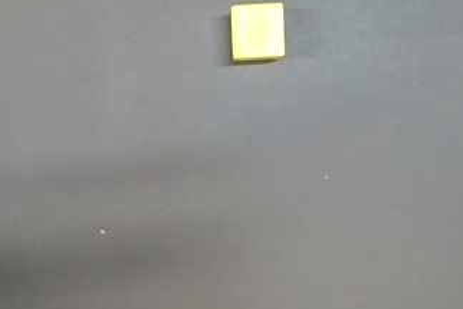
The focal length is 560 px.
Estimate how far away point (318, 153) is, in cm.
57.2
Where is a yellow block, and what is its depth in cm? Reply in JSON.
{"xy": [258, 25], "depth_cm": 51.4}
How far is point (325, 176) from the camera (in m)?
0.575
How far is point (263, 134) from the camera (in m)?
0.572
